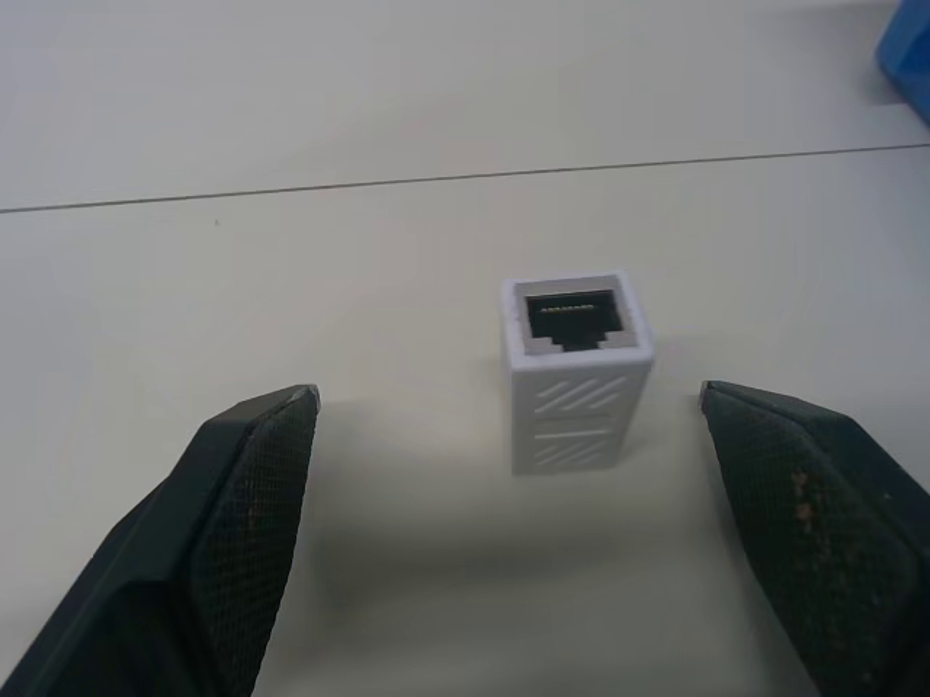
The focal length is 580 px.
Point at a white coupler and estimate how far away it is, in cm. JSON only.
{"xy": [577, 371], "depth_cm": 8.6}
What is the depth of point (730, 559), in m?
0.097
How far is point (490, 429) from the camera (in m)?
0.113
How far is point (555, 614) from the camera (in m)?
0.094
